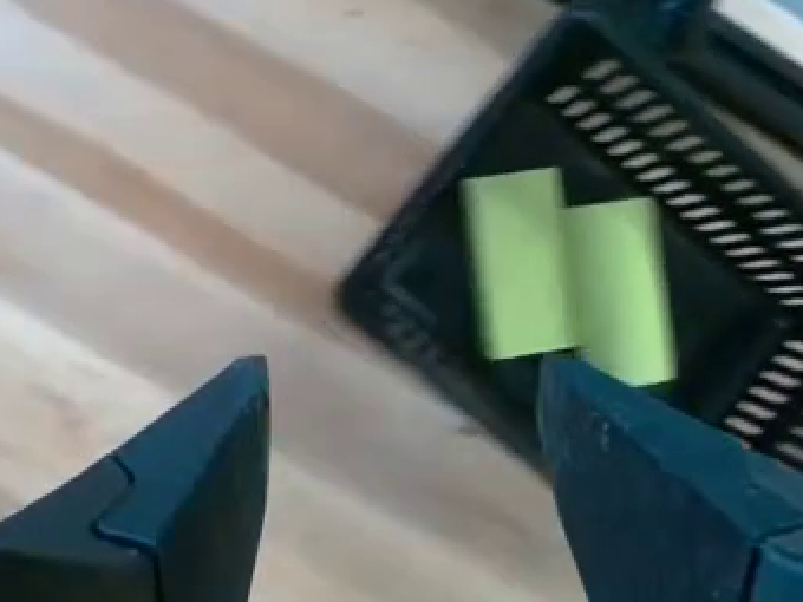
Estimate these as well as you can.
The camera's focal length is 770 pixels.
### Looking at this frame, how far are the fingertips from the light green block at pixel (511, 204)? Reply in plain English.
Distance from the fingertips to the light green block at pixel (511, 204): 154 millimeters.

